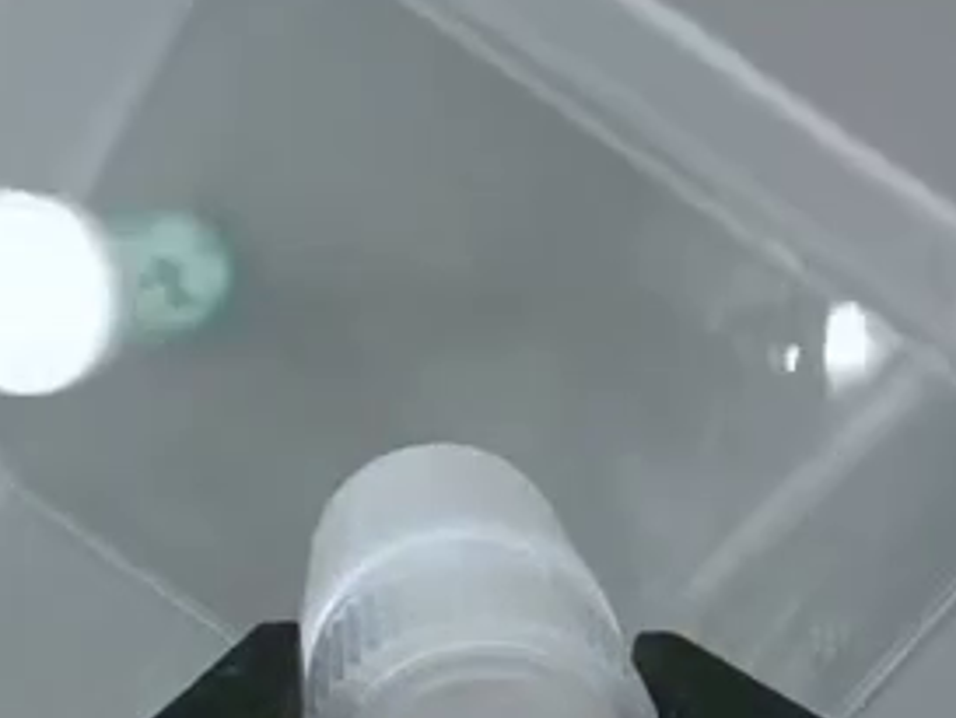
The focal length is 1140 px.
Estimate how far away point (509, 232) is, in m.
0.20
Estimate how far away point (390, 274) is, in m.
0.20
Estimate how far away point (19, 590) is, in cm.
23.2
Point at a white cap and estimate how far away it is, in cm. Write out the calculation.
Pixel: (22, 271)
Endpoints: (22, 194), (22, 394)
Size in pixels = 394 − 194 = 200 px
Actual size ≈ 2.6 cm
Distance = focal length × actual size / size in pixels = 1140 × 2.6 / 200 = 14.8 cm
